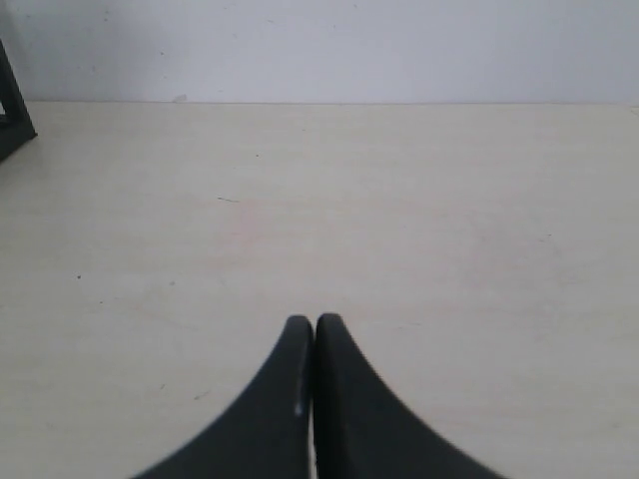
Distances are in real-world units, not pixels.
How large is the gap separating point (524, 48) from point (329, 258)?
40.3 centimetres

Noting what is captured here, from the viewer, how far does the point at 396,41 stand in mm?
619

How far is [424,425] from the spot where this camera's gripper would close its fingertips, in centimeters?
4.9

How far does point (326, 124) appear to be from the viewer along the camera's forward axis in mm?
625

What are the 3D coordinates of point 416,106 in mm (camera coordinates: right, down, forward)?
(133, -152, 663)

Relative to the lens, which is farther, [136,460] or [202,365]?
[202,365]

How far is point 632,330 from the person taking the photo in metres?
0.343

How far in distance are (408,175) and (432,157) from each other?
50mm

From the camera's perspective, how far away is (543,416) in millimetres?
291

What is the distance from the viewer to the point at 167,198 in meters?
0.489

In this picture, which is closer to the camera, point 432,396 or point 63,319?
point 432,396

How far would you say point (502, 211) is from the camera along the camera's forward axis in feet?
1.516

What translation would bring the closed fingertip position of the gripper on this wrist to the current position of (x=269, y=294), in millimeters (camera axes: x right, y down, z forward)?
(-37, 26, 257)

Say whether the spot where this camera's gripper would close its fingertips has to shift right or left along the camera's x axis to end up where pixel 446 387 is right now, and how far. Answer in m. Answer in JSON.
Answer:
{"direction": "right", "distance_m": 0.081}

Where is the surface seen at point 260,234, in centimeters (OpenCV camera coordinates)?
(-5.2, 1.3, 44.0)

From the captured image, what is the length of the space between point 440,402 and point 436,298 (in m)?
0.089

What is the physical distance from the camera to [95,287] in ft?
1.272

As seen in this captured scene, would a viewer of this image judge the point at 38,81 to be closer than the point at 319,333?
No

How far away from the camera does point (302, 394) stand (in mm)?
82

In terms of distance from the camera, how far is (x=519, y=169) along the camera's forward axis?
1.720 ft

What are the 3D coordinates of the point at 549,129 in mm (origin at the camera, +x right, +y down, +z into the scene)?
(280, -109, 600)

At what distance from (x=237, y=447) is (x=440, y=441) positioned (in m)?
0.028

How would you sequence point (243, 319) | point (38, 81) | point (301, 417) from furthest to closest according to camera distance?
point (38, 81)
point (243, 319)
point (301, 417)

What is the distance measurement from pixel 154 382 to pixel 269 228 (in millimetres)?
174

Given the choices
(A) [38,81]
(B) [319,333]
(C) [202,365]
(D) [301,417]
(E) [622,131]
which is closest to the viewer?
(D) [301,417]

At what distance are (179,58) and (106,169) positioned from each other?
197mm

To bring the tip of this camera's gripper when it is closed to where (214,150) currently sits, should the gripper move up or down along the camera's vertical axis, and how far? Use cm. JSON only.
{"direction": "up", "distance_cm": 11.3}
